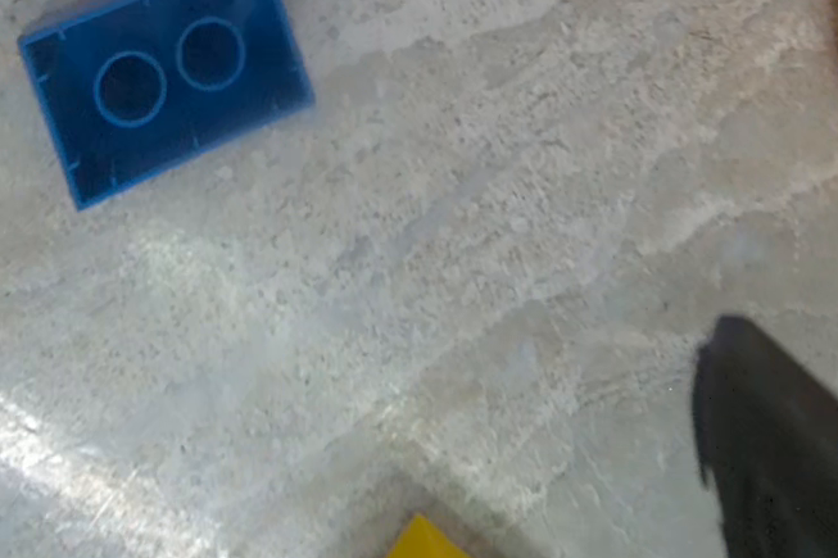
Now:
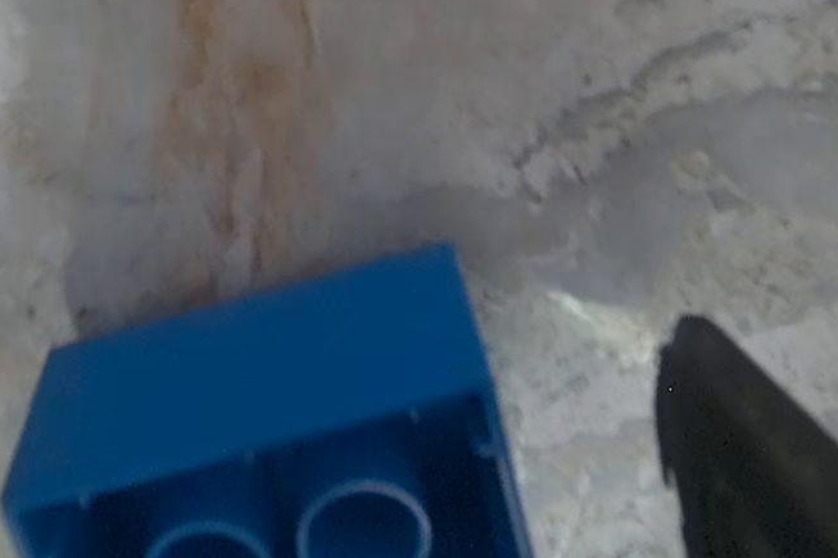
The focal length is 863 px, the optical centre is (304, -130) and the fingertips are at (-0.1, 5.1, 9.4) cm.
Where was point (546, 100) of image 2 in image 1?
out of view
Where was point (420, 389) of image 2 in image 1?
out of view
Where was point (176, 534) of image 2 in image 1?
[112, 59]
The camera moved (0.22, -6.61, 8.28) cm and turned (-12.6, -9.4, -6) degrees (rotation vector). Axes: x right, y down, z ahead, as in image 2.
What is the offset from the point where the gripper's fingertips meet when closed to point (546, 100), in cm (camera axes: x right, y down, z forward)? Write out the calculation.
In image 1: out of view, so can't triangulate
Depth ~ 9.9 cm
Right of the camera = (x - centre x) * depth / focal length = (546 - 304) * 9.9 / 863 = 2.8 cm
Down from the camera = (y - centre y) * depth / focal length = (100 - (-130)) * 9.9 / 863 = 2.6 cm
Offset = (right, down, depth) - fingertips = (2.8, 2.6, 9.9) - (-0.1, 5.1, 9.4) = (2.9, -2.5, 0.5) cm
Between the fingers? no
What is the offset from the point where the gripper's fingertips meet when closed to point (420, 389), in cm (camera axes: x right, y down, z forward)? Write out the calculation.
In image 1: out of view, so can't triangulate
Depth ~ 8.2 cm
Right of the camera ~ 1.1 cm
Down from the camera ~ 4.6 cm
Offset = (right, down, depth) - fingertips = (1.1, 4.6, 8.2) - (-0.1, 5.1, 9.4) = (1.2, -0.5, -1.2) cm
Between the fingers? yes
